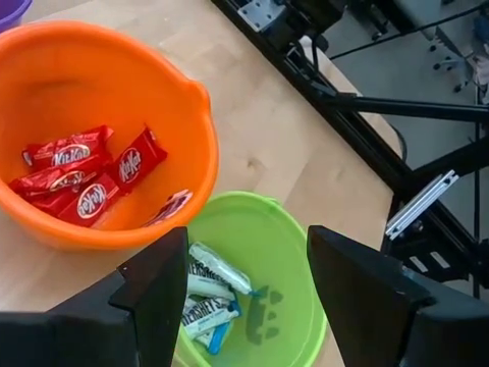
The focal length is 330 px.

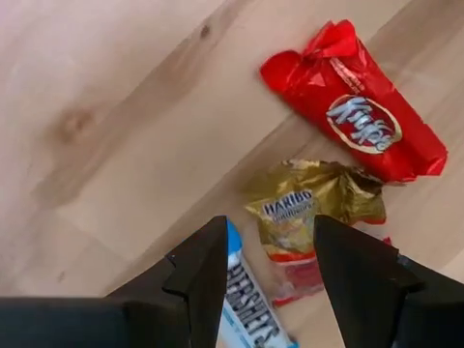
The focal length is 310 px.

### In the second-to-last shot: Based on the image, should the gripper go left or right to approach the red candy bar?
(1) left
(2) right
1

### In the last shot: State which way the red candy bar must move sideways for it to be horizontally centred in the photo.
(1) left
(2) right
1

